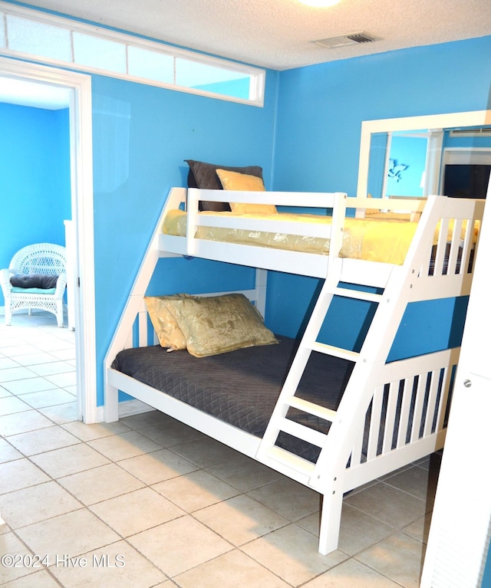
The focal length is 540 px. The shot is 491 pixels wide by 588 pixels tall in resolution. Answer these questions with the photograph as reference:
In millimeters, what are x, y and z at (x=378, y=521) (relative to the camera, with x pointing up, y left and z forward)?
(-1062, -621, 2527)

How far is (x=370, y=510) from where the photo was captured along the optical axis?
2.63 meters

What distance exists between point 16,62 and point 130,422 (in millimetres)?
2222

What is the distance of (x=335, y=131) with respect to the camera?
12.2 ft

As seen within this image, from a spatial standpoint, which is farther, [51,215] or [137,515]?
[51,215]

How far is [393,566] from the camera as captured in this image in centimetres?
220

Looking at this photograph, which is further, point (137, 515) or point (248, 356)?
point (248, 356)

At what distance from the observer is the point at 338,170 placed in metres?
3.72

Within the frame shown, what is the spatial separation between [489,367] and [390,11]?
76.6 inches

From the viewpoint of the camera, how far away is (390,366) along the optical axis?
2.36 metres

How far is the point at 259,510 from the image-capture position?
259 cm

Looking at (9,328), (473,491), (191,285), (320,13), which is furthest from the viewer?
(9,328)

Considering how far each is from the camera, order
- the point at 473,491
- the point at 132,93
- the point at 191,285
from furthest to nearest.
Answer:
the point at 191,285 > the point at 132,93 > the point at 473,491

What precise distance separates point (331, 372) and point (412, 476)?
0.72 metres

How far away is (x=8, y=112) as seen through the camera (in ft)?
19.9

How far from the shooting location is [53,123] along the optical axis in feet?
20.9

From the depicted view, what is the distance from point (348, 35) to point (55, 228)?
4.58m

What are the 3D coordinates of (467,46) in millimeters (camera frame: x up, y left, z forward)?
(1379, -1236, 3016)

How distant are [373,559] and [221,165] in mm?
2630

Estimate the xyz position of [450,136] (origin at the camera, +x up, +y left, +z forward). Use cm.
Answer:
(90, -118, 311)

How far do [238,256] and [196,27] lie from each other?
1.35 meters

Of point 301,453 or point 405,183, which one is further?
point 405,183

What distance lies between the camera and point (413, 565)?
7.25ft
